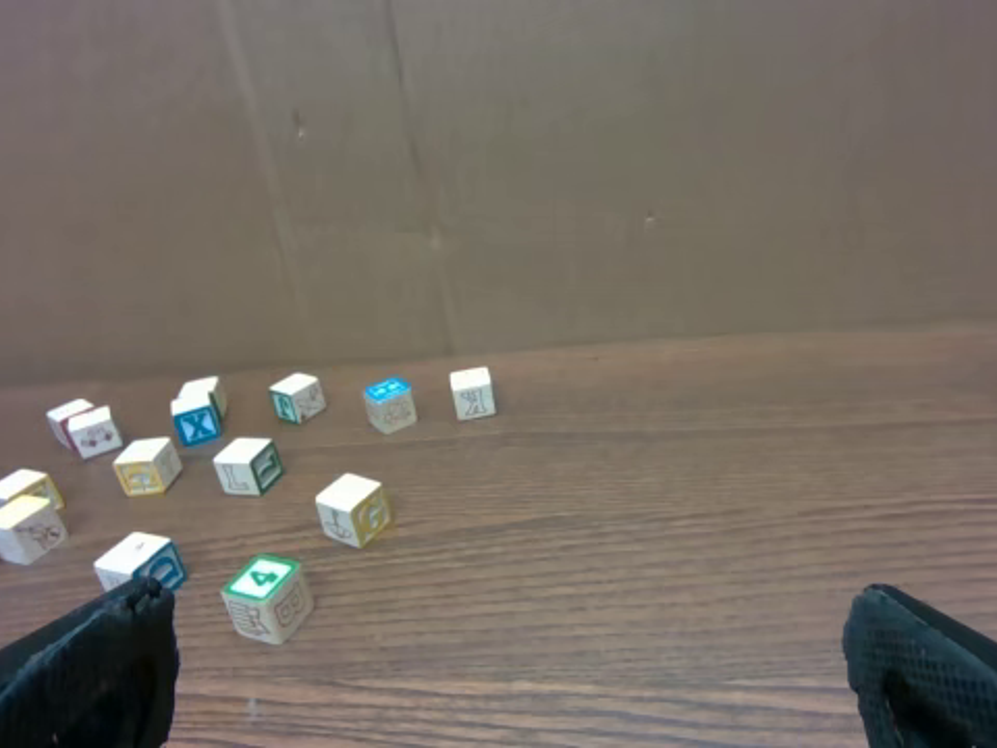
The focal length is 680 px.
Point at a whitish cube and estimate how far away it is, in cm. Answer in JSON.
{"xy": [21, 528], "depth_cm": 42.7}
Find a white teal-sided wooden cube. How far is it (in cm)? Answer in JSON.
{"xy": [266, 593], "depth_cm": 33.5}
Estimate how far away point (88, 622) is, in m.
0.077
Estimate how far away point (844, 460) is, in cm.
42.6
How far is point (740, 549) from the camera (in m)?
0.363
